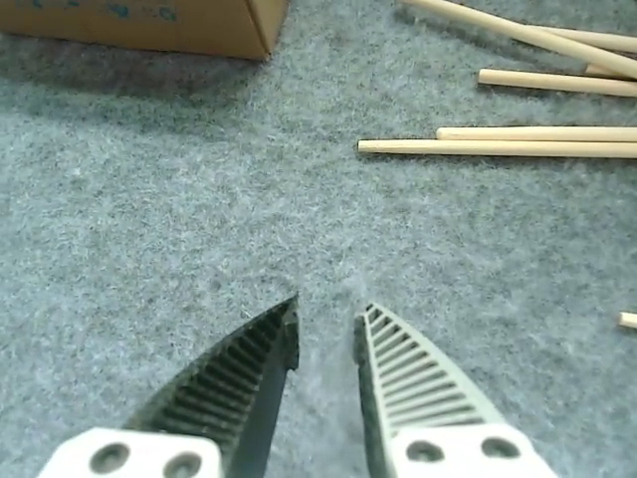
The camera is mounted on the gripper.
Please determine how far apart the spot at pixel (256, 77) and the spot at pixel (586, 47) are. In cm, please. Tell me briefly.
roughly 13.4 cm

hey which is further back, the spot at pixel (165, 417) or the spot at pixel (249, 118)
Tell me briefly.
Farther: the spot at pixel (249, 118)

Which one is deeper in the image, the spot at pixel (256, 77) or the spot at pixel (586, 47)? Answer in a sentence.
The spot at pixel (256, 77) is farther.

Would you say the spot at pixel (95, 289) sits under 40 cm away from the camera?
yes

checking depth order, the spot at pixel (85, 299) or the spot at pixel (457, 459) nearer the camera? Answer in a sentence.
The spot at pixel (457, 459) sits closer.

